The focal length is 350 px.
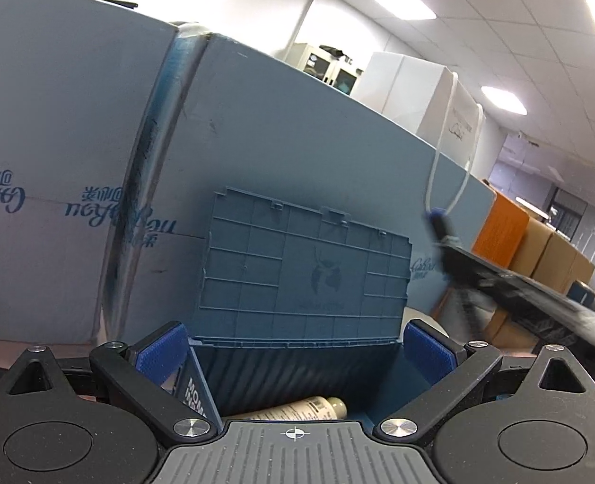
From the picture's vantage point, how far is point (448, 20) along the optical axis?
2.791 metres

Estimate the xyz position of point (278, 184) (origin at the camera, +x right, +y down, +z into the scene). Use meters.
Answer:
(-0.014, -0.043, 0.262)

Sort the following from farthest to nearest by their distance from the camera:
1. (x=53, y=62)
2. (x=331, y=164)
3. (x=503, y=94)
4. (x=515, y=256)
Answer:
1. (x=503, y=94)
2. (x=515, y=256)
3. (x=331, y=164)
4. (x=53, y=62)

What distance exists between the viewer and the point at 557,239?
56.9 cm

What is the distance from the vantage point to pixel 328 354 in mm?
278

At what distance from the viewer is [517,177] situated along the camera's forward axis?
17.421 ft

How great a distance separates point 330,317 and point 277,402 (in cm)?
8.8

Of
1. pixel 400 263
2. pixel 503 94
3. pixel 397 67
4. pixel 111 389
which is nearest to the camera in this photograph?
pixel 111 389

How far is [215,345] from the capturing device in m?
0.220

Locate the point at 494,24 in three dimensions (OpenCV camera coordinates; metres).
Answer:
(1.776, -1.952, 2.375)

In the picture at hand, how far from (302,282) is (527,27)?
320.4 cm

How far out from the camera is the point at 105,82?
0.185 meters

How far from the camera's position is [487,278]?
18.3 cm

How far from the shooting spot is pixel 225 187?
221 millimetres

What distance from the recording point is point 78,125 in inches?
7.43

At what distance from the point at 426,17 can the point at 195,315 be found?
12.843 ft

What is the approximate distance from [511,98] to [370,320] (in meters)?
4.995

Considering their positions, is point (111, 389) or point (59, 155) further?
point (59, 155)

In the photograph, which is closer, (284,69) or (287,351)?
(284,69)

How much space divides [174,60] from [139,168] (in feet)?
0.255

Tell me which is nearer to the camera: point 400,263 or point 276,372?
point 276,372

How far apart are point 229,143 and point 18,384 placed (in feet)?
0.634

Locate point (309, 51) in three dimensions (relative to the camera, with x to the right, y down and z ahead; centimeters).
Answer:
(12.8, -201.9, 337.2)
